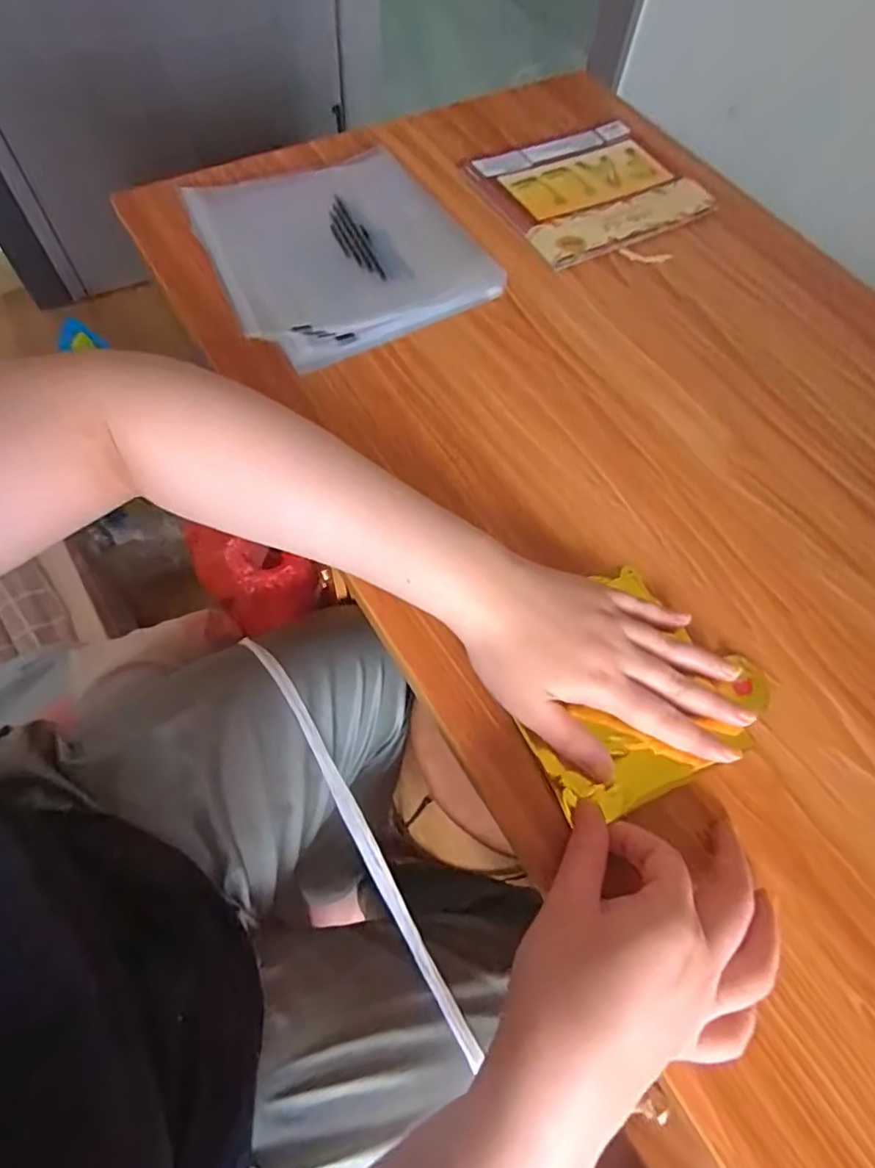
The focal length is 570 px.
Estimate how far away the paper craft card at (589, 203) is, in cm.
55.4
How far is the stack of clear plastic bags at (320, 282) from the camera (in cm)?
48.7
